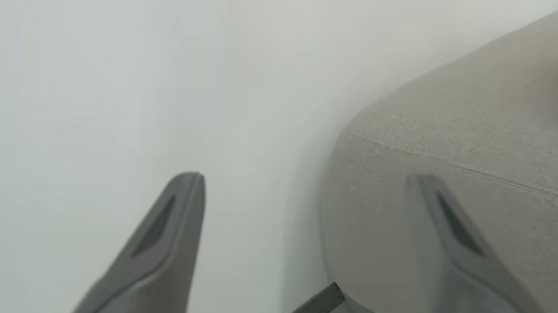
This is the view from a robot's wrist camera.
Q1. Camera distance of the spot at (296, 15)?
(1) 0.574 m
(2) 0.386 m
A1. (1)

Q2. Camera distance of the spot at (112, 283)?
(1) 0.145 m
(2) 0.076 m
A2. (2)

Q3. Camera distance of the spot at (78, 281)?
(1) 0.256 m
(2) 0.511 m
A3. (2)

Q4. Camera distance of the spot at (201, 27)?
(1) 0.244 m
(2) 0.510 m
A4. (2)

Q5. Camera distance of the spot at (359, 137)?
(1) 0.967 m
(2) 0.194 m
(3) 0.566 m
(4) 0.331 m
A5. (3)

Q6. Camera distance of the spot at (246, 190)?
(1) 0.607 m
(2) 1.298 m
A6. (1)

